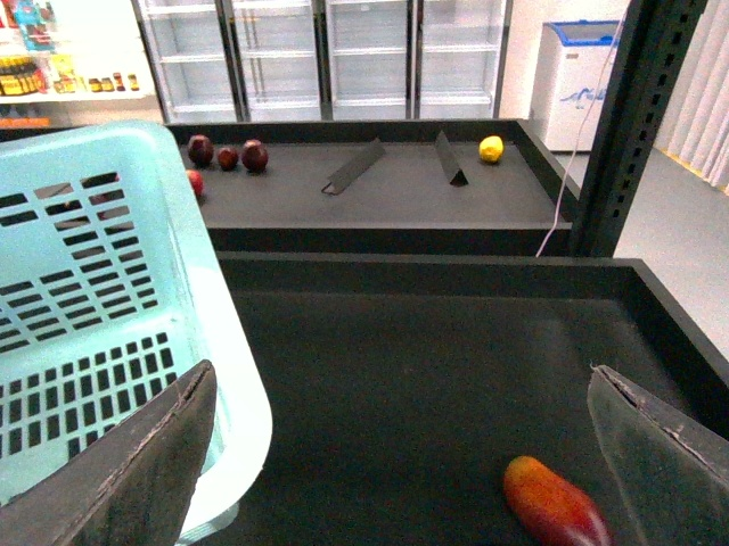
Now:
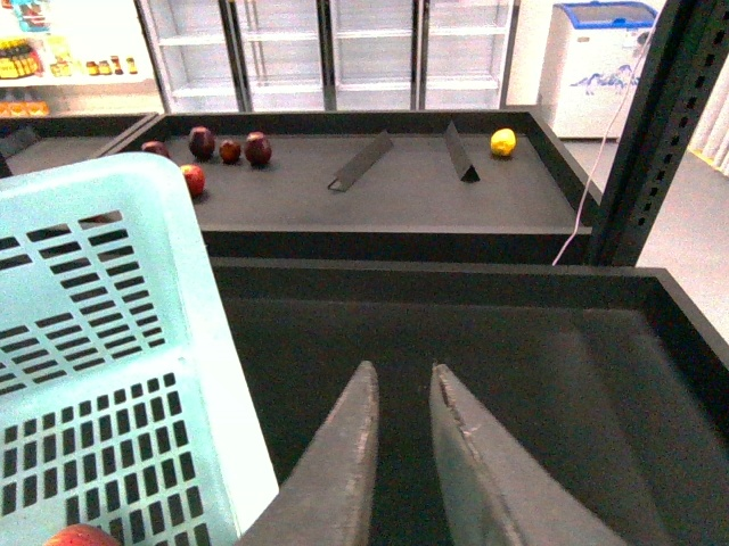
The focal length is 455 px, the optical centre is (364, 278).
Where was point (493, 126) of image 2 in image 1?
[482, 134]
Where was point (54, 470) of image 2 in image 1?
[56, 416]
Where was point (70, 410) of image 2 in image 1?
[70, 365]
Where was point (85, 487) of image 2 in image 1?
[86, 430]
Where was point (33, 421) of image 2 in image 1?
[36, 375]
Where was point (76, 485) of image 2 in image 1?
[77, 428]
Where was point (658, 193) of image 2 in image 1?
[630, 186]
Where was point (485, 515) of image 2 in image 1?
on the gripper
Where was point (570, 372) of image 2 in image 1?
[550, 355]
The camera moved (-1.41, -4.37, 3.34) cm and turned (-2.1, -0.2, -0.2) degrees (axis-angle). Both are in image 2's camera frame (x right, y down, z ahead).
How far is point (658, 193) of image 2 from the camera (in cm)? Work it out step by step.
In image 1: (630, 186)
Lens distortion: small
Without the rotation = (630, 186) rotated by (2.1, 0.2, 0.2) degrees = (635, 169)
Parallax in y = 169 − 193 = -24 px
Pixels from centre = 169 − 278 = -109 px
Depth = (focal length × move down − pixels from centre × move ahead) / parallax = (455 × (-4.37) − (-109) × 3.34) / (-24) = (-1988.35 − (-364.06)) / (-24) = -1624.29 / (-24) = 67.7 cm
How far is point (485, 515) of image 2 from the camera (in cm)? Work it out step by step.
In image 1: it moves with the camera, so can't triangulate
Depth ≈ 6.8 cm
